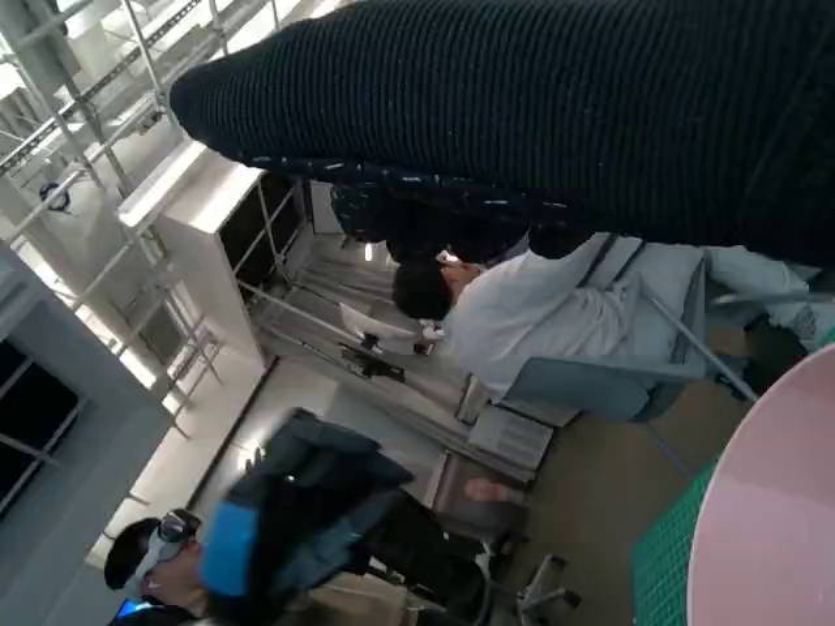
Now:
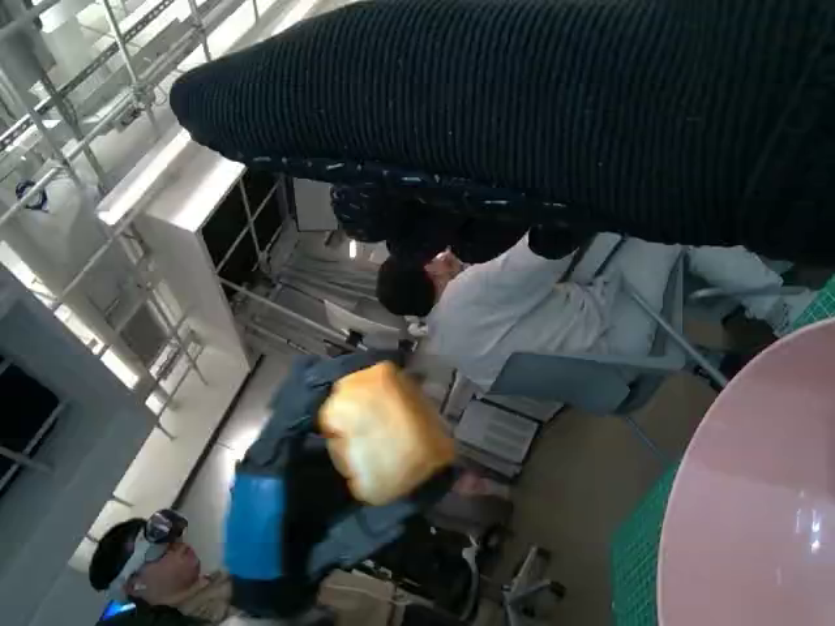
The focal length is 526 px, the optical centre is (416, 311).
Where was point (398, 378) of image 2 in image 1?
moved
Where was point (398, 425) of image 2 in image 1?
moved
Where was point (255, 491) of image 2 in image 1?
moved
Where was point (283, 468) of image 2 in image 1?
moved
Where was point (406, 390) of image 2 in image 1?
moved
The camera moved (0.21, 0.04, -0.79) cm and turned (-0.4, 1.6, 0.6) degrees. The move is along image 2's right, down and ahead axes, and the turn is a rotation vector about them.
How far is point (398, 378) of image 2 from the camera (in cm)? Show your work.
In image 1: it moved, so can't triangulate
Estimated depth ≈ 21.1 cm
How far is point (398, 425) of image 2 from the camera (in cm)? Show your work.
In image 1: it moved, so can't triangulate
Estimated depth ≈ 20.0 cm
